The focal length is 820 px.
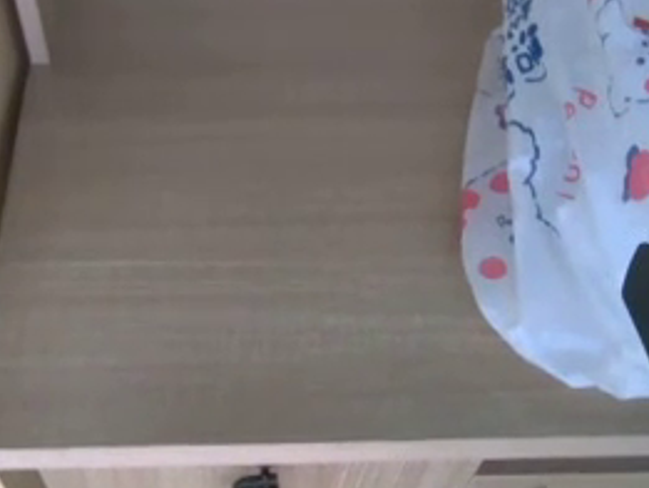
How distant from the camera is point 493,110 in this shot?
0.60m

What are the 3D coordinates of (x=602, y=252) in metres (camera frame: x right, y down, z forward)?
(0.153, 0.006, 0.485)

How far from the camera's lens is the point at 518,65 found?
1.844ft

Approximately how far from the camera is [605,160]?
0.48 meters

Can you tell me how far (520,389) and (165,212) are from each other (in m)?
0.26

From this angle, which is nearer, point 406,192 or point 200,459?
point 200,459

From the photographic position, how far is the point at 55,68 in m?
0.64

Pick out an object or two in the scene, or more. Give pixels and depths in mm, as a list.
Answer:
- bag (602,175): 480 mm

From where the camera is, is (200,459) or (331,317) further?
(331,317)

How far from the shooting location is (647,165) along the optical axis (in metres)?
0.46

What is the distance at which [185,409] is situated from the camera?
47.1 cm

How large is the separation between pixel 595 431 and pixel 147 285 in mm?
285

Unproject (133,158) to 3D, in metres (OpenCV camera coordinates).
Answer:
(-0.140, -0.061, 0.590)

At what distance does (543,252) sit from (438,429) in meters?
0.12

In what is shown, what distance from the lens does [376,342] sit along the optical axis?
51.7 cm

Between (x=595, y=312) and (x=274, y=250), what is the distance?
0.20m

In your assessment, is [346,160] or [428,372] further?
[346,160]

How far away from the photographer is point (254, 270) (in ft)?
1.78
